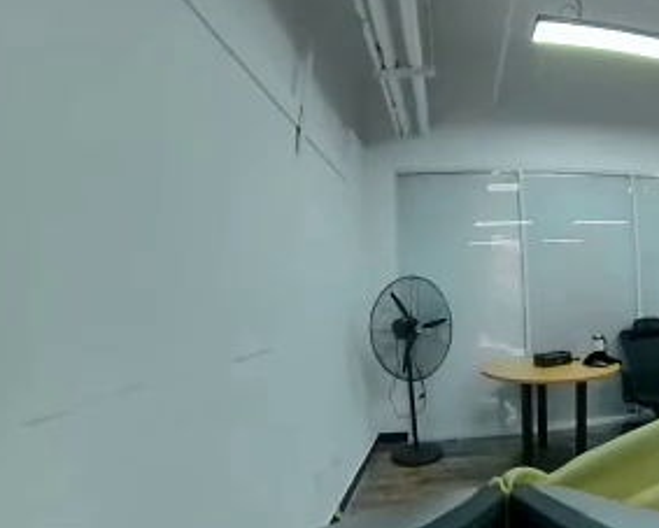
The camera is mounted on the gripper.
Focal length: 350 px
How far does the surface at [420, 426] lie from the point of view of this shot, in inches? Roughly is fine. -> 103
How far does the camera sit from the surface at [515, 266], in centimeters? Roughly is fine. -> 256
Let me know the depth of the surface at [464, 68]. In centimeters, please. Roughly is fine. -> 286
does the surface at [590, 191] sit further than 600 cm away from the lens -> Nope.
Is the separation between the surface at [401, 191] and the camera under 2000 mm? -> Nope.
